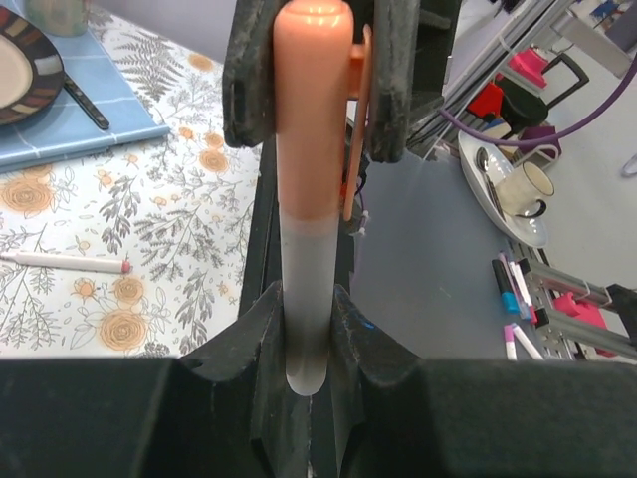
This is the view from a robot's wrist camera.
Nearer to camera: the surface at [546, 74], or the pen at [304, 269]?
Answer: pen at [304, 269]
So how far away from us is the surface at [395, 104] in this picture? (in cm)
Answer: 6.6
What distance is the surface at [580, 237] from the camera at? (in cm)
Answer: 218.7
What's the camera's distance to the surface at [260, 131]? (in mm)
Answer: 72
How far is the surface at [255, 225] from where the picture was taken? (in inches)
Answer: 20.0
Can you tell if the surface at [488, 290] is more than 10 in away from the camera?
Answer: yes
